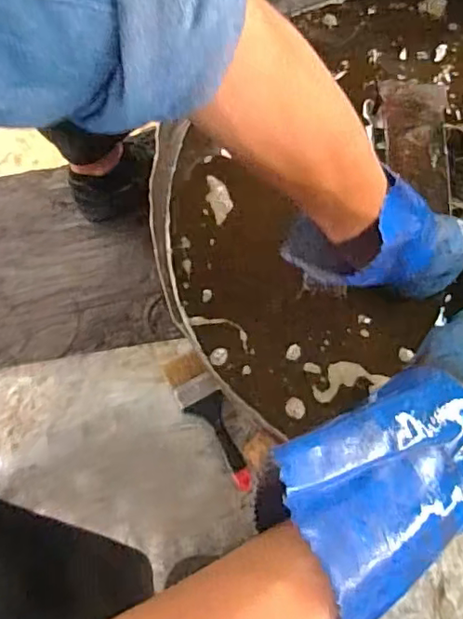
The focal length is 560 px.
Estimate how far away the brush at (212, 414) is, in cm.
80.0
